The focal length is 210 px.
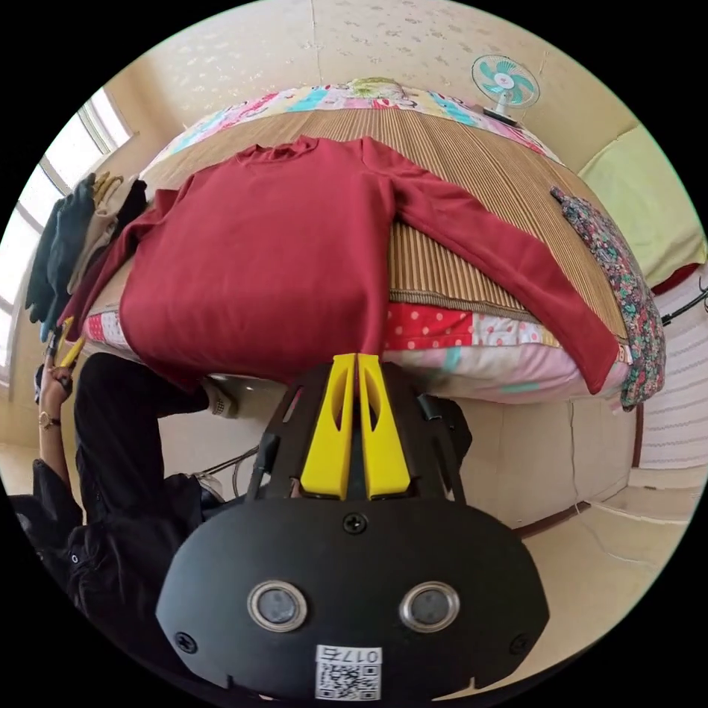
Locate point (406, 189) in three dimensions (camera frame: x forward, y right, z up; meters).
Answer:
(0.263, 0.082, 0.257)

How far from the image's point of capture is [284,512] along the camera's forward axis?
4.5 centimetres

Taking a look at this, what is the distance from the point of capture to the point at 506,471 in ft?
2.48

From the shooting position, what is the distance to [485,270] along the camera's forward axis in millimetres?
242

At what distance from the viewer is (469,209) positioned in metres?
0.26

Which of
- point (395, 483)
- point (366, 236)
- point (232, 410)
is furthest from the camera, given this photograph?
point (232, 410)

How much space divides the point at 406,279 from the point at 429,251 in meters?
0.07

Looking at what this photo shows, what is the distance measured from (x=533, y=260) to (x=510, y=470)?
1.01m

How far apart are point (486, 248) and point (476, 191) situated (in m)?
0.20

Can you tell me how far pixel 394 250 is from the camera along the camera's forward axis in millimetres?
250

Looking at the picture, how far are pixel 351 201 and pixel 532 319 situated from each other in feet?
0.98

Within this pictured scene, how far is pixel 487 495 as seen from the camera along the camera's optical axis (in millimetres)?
730

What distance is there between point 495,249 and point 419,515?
0.34m

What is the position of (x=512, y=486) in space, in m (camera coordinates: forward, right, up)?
(0.729, 0.790, -0.651)

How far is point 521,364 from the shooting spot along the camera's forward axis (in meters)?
0.25

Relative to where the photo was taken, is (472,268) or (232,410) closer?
(472,268)

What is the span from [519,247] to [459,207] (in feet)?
0.37

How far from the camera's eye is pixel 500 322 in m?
0.24

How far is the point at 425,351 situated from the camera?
243mm

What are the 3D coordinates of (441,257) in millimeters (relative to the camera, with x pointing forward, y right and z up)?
(251, 117, 129)

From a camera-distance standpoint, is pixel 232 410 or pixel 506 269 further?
pixel 232 410

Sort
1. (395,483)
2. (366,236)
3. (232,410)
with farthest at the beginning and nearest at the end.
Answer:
(232,410) → (366,236) → (395,483)

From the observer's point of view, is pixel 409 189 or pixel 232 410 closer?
pixel 409 189
